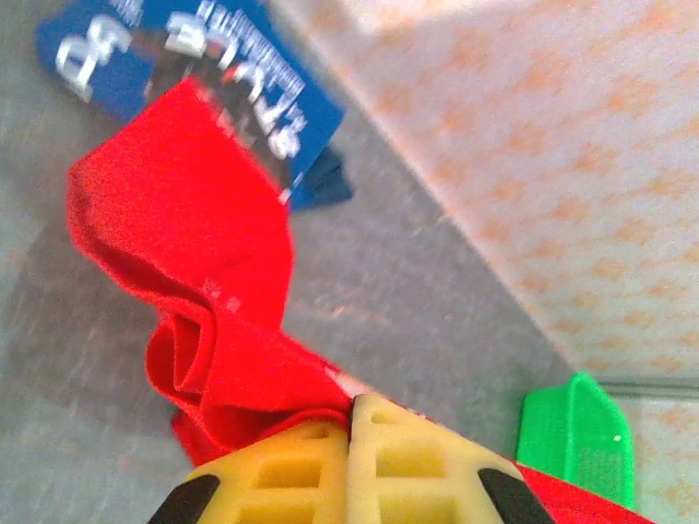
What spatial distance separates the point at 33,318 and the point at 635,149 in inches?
26.01

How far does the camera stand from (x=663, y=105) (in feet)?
1.581

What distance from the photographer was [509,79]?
0.526 m

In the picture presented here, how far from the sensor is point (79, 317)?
0.342 meters

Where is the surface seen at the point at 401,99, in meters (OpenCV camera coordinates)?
(0.081, -0.231, 0.607)

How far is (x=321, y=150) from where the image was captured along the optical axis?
464mm

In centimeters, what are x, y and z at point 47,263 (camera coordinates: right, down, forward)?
(-23.3, 0.0, 33.4)

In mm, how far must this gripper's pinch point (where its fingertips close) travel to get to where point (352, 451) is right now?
25

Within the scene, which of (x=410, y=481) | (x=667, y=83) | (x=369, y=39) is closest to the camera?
(x=410, y=481)

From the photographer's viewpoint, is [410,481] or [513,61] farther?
[513,61]

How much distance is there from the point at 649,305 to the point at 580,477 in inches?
13.85

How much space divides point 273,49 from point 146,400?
35.8cm

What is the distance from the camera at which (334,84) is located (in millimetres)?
588

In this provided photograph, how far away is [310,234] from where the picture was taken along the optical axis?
0.511m

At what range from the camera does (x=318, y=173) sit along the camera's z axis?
0.489 metres

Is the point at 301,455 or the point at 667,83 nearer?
the point at 301,455

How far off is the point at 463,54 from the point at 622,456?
75.1cm

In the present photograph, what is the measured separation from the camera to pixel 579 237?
2.195 ft

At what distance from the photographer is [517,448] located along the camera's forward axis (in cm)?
71.2

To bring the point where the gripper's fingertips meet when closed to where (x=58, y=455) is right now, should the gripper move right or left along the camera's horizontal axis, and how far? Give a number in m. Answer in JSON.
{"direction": "left", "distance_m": 0.214}

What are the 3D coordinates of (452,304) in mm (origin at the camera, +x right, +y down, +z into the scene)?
(169, 64, 670)

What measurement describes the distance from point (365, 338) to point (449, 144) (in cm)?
31.5

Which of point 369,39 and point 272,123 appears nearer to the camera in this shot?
point 272,123

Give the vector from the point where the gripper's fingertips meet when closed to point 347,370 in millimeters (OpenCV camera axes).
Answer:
(3, 93, 417)

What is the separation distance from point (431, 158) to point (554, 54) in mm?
222

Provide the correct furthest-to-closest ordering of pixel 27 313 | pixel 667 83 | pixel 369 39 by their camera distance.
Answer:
pixel 369 39 → pixel 667 83 → pixel 27 313

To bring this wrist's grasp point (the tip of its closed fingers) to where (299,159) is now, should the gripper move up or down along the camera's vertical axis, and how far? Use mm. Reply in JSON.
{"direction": "up", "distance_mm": 141}
